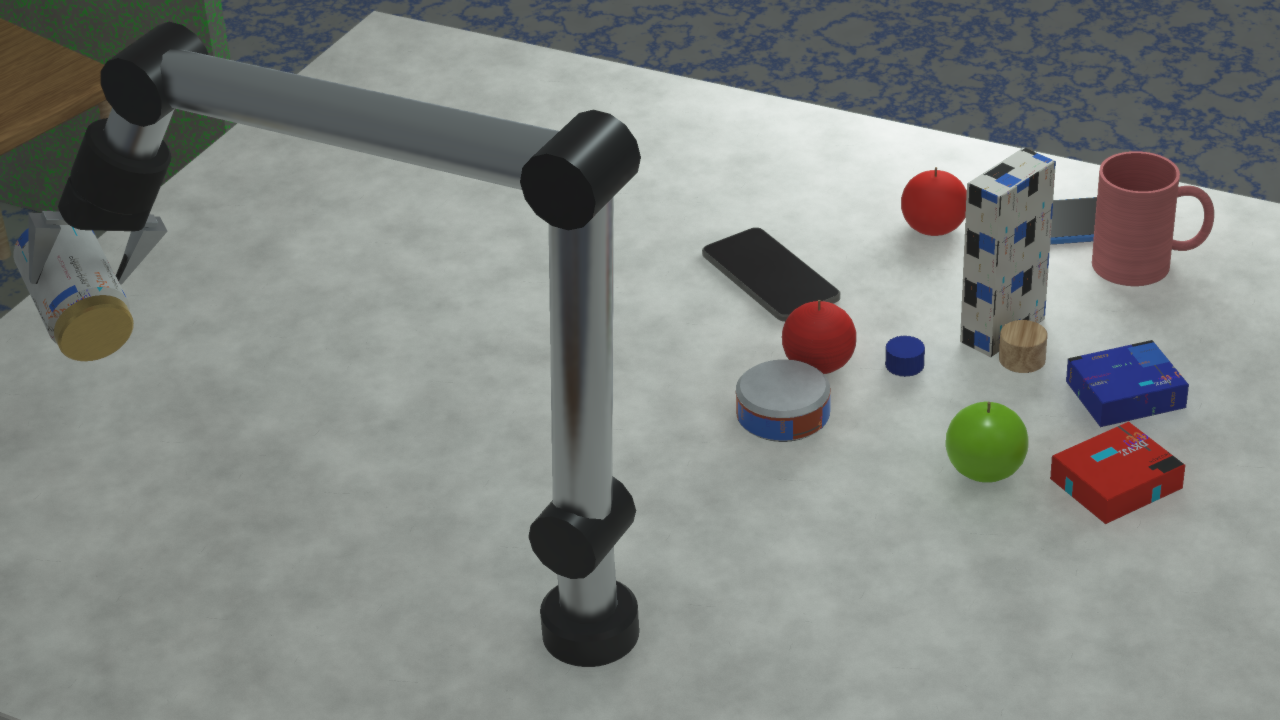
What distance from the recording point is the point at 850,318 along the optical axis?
2195 mm

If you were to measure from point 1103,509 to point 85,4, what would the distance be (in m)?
2.173

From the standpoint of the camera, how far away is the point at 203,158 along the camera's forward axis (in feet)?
8.435

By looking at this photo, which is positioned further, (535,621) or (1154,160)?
(1154,160)

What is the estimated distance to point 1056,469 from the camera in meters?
2.057

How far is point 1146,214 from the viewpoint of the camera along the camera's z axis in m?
2.253

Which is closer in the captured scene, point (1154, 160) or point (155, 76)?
point (155, 76)

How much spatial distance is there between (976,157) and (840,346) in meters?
0.423

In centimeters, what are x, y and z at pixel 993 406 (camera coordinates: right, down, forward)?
(30.5, 4.0, 205.4)

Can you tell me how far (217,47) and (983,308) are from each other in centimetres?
175.3

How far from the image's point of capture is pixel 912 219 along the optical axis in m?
2.364

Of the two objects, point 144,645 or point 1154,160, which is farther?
point 1154,160

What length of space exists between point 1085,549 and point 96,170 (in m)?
0.870

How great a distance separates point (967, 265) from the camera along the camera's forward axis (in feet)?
7.167

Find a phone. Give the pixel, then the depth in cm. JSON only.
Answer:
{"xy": [769, 272], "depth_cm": 233.4}

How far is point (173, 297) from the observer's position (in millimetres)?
2358

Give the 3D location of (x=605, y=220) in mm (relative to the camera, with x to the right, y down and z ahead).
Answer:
(-24, -98, 1670)

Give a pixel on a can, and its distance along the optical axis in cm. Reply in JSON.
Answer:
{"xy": [783, 400], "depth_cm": 212.2}

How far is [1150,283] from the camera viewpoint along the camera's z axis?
7.555 feet
